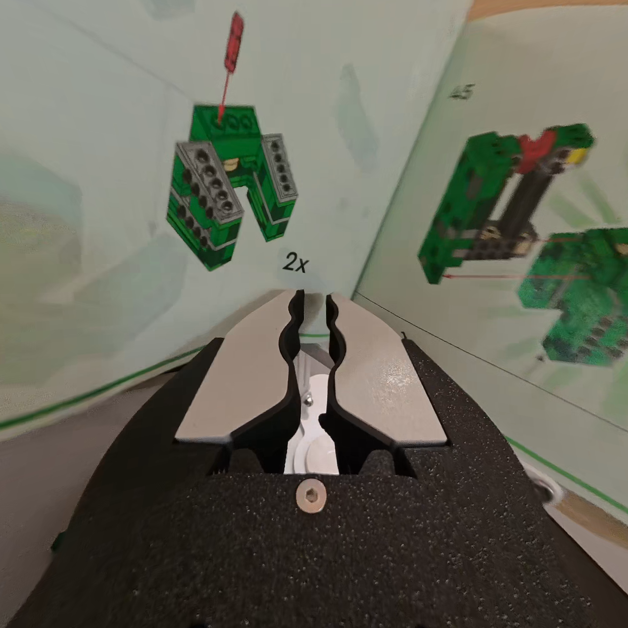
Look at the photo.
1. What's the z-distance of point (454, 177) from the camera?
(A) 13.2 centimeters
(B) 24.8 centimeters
(A) 13.2 centimeters
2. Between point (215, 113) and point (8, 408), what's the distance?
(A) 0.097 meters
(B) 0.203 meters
(A) 0.097 meters
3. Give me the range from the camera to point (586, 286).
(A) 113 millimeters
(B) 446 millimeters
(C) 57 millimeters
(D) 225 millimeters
(A) 113 millimeters
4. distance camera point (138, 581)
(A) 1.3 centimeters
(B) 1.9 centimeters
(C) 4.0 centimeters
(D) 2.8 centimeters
(C) 4.0 centimeters
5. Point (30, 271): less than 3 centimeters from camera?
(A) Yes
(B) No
(B) No
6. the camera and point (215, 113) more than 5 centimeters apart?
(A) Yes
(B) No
(A) Yes
